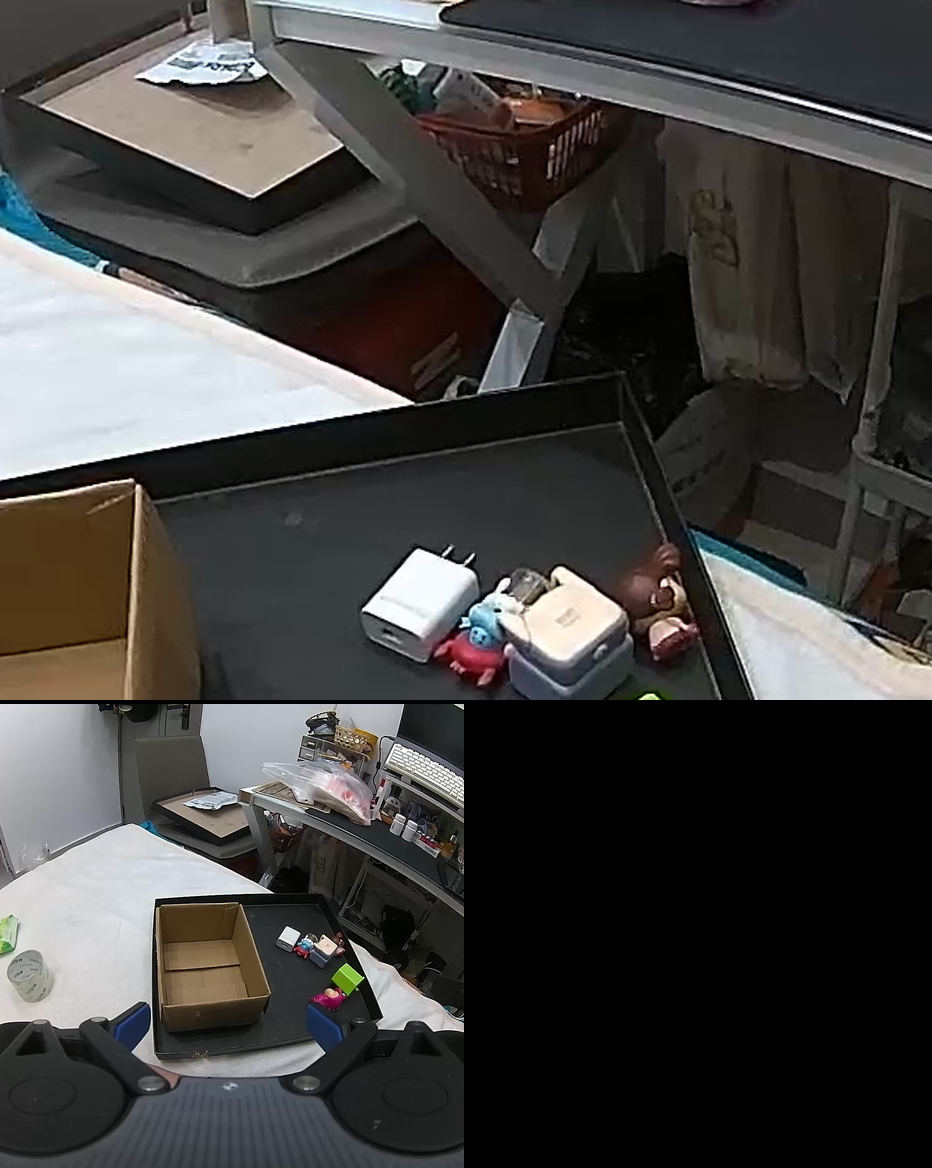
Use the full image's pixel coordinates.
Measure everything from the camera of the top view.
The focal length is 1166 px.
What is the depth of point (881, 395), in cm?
80.1
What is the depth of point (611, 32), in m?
0.500
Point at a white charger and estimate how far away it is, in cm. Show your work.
Position in the image: (411, 608)
Edge pixels: (384, 648), (455, 561)
Size in the image = √((455 - 384)² + (648 - 561)²) = 112 px
Physical size ≈ 5.2 cm
Distance = focal length · physical size / size in the image = 1166 · 5.2 / 112 = 54.1 cm
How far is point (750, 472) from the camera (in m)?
1.118
